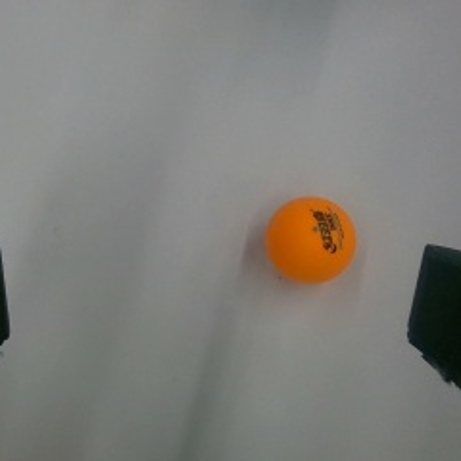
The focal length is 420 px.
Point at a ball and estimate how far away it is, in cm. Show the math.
Pixel: (312, 239)
Endpoints: (266, 240), (356, 240)
Apparent span = 356 - 266 = 90 px
Actual span ≈ 3.8 cm
Depth = focal length * actual span / apparent span = 420 * 3.8 / 90 = 17.7 cm
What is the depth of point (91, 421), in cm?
21.4
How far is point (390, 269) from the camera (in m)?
0.206
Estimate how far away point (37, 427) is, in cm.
21.8
